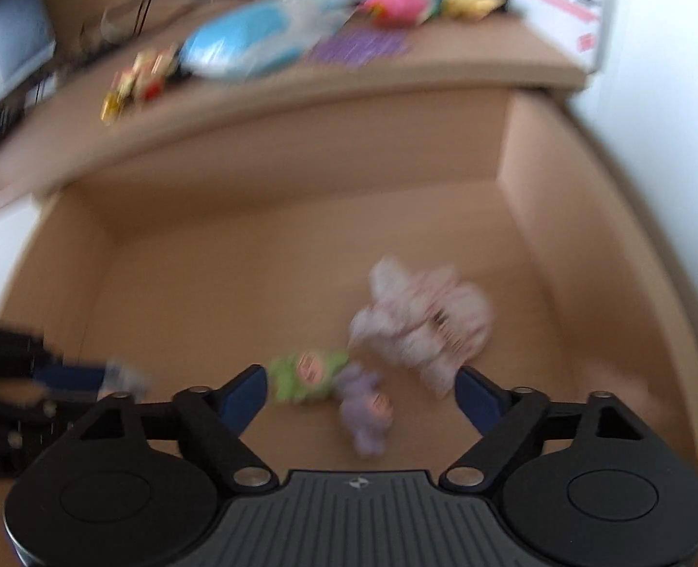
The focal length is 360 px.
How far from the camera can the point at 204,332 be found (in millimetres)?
233

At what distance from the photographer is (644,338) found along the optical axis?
118 mm

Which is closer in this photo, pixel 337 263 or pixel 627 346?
pixel 627 346

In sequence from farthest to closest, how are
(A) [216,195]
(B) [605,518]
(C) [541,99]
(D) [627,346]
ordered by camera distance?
(A) [216,195]
(C) [541,99]
(D) [627,346]
(B) [605,518]

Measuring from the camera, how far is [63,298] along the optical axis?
9.45 inches

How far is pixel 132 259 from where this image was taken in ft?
0.966

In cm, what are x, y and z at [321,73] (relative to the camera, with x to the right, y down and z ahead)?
(-1.7, -12.7, 19.2)

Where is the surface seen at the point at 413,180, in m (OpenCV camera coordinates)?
(0.050, -0.081, 0.273)

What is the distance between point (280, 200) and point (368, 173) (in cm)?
7.4

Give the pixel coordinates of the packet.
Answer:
(422, 322)

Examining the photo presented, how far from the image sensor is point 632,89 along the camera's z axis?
5.40 inches

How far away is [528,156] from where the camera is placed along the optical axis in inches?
8.68

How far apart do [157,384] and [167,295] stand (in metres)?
0.076

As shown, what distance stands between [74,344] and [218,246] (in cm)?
16.0

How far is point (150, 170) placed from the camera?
242 millimetres

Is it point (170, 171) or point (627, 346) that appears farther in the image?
point (170, 171)

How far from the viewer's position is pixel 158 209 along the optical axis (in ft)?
0.915

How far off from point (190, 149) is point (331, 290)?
14.5cm
